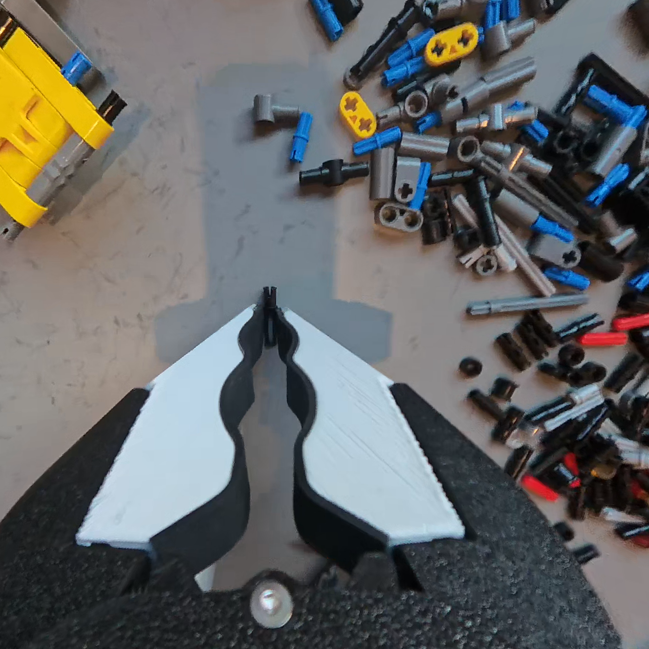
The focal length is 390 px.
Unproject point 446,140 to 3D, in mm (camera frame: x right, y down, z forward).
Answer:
(39, -60, 143)

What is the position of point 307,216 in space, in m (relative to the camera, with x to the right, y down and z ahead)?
(-0.008, -0.038, 0.149)

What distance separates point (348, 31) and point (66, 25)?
95mm

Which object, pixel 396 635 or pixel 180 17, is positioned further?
pixel 180 17

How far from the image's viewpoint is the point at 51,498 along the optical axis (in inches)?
2.40

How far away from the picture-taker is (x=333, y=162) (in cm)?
14.0

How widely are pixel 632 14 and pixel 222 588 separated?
0.875 ft

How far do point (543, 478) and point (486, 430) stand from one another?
0.101 feet

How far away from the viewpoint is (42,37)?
0.118m

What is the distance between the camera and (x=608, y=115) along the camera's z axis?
151mm

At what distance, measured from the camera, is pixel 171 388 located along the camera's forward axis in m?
0.090

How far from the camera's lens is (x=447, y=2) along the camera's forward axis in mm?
133

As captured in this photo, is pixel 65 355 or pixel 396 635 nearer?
pixel 396 635

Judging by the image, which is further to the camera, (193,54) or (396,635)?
(193,54)

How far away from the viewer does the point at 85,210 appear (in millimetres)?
139

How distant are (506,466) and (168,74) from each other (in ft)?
0.651

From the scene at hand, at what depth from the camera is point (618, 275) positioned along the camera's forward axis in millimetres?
157

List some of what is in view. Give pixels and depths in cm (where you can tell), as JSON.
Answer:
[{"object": "small black pin", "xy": [268, 309]}, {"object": "grey table", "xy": [89, 279], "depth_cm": 14.3}]
